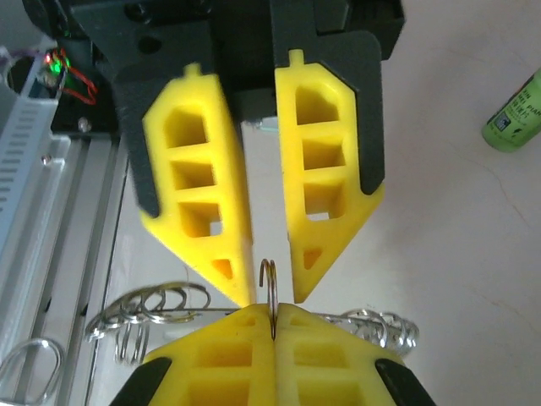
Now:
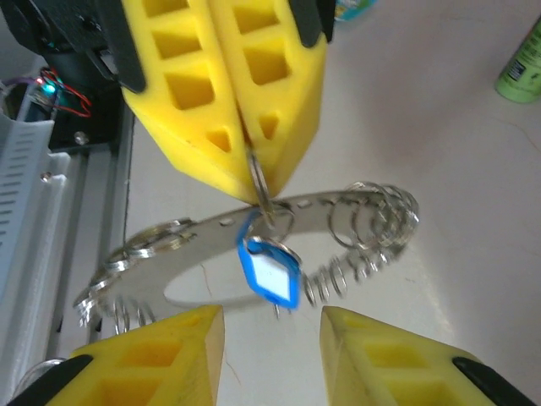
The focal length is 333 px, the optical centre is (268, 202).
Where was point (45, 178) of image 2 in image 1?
[45, 160]
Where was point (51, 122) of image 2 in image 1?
[55, 102]
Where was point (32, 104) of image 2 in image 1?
[37, 80]
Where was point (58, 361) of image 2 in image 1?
[44, 341]
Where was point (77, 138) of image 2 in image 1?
[80, 125]
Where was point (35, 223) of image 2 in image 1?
[32, 205]
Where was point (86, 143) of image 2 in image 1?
[89, 130]
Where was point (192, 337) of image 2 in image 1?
on the gripper
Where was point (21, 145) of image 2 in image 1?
[23, 121]
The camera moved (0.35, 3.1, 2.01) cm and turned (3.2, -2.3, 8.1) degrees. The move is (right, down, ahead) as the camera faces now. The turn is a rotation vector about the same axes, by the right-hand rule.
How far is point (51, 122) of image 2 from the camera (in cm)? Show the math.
In image 1: (55, 102)
Lens distortion: small
Corrected for the turn = (55, 102) rotated by (-3.2, 2.3, -8.1) degrees = (66, 153)
Parallax in y = 153 − 122 = 31 px
Pixels from centre = 153 − 202 = -49 px
Depth = (focal length × move down − pixels from centre × move ahead) / parallax = (333 × 3.1 − (-49) × 2.01) / 31 = (1032.3 − (-98.49)) / 31 = 1130.79 / 31 = 36.5 cm
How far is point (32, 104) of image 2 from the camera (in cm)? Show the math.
In image 1: (37, 80)
Lens distortion: small
Corrected for the turn = (37, 80) rotated by (-3.2, 2.3, -8.1) degrees = (47, 135)
Parallax in y = 135 − 104 = 31 px
Pixels from centre = 135 − 202 = -67 px
Depth = (focal length × move down − pixels from centre × move ahead) / parallax = (333 × 3.1 − (-67) × 2.01) / 31 = (1032.3 − (-134.67)) / 31 = 1166.97 / 31 = 37.6 cm
